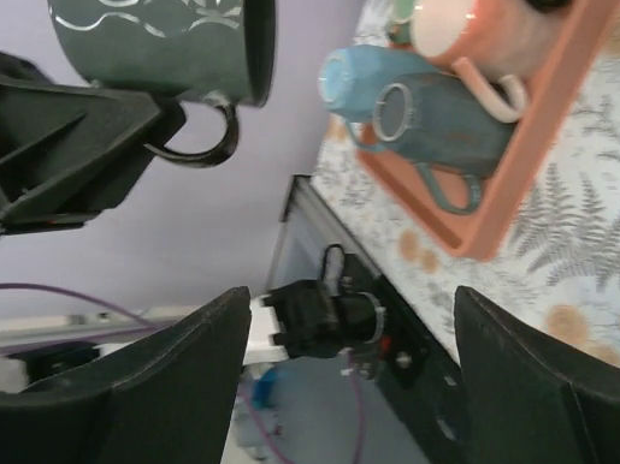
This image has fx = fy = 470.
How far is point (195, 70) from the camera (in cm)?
21.1
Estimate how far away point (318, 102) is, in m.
0.752
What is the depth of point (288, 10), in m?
0.651
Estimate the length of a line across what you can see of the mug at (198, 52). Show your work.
True size ~ 10.5 cm
Endpoints: (65, 52), (273, 52)
Apparent size = 273 - 65 = 208 px
